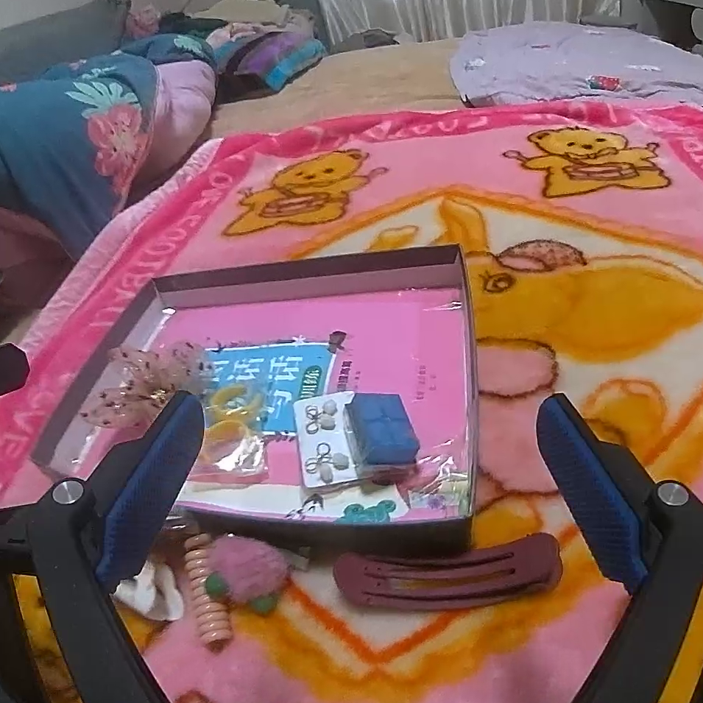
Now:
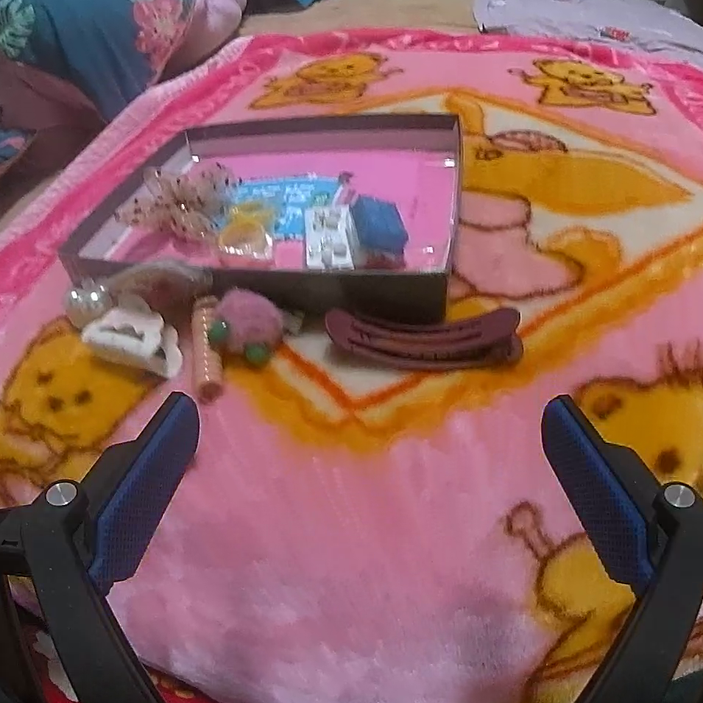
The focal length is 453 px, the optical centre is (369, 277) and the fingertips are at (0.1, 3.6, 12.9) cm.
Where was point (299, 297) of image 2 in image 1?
[301, 539]
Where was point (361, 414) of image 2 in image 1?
[386, 666]
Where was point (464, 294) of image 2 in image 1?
[491, 498]
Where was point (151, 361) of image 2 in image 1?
[149, 614]
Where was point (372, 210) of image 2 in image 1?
[373, 416]
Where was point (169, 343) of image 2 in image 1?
[166, 585]
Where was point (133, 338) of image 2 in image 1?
[125, 586]
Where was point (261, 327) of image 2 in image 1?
[262, 582]
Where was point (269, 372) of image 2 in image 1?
[279, 619]
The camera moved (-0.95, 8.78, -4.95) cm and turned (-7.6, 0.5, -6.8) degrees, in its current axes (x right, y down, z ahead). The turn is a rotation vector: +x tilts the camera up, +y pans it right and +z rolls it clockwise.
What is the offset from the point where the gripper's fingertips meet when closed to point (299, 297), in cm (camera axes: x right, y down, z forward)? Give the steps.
In image 1: (301, 539)
Lens distortion: too large to triangulate
Estimated depth ≈ 26.5 cm
Right of the camera = (x - centre x) × depth / focal length = (299 - 369) × 26.5 / 453 = -4.1 cm
Down from the camera = (y - centre y) × depth / focal length = (297 - 277) × 26.5 / 453 = 1.2 cm
From the fingertips = (right, down, depth) - fingertips = (-4.1, 1.2, 26.5) - (0.1, 3.6, 12.9) = (-4.2, -2.4, 13.6) cm
Would the fingertips close on that exact spot? no
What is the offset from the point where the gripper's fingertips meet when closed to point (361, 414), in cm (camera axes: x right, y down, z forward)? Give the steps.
In image 1: (386, 666)
Lens distortion: too large to triangulate
Estimated depth ≈ 22.1 cm
Right of the camera ≈ -0.4 cm
Down from the camera ≈ 6.9 cm
From the fingertips = (right, down, depth) - fingertips = (-0.4, 6.9, 22.1) - (0.1, 3.6, 12.9) = (-0.5, 3.3, 9.2) cm
Would the fingertips close on that exact spot? no
